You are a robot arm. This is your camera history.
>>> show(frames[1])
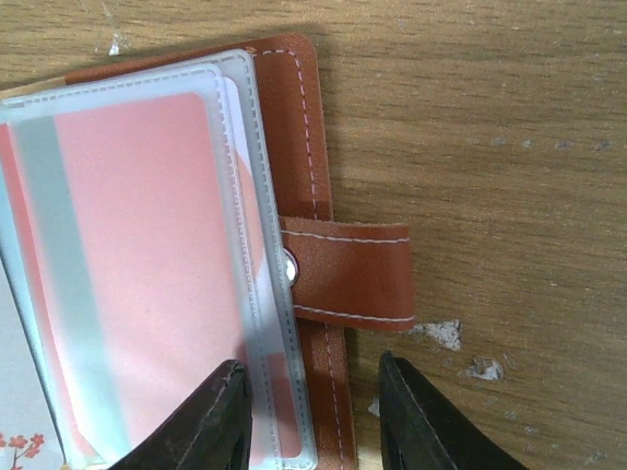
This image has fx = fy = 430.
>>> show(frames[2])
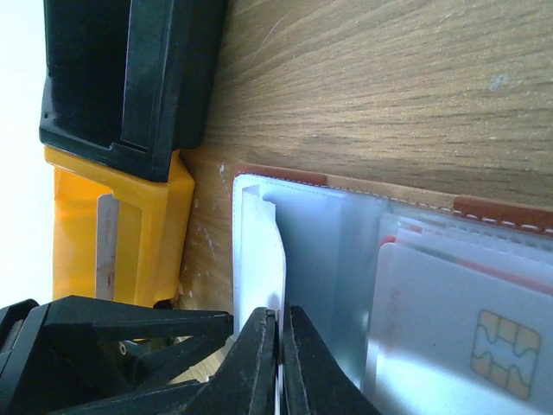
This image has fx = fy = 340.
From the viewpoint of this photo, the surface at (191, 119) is 178 mm away.
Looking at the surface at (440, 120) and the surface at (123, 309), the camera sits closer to the surface at (440, 120).
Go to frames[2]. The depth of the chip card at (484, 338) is 60 mm.
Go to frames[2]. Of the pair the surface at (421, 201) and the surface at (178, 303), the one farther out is the surface at (178, 303).
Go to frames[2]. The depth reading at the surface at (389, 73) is 84 mm.
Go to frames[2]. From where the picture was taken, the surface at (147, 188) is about 170 mm away.
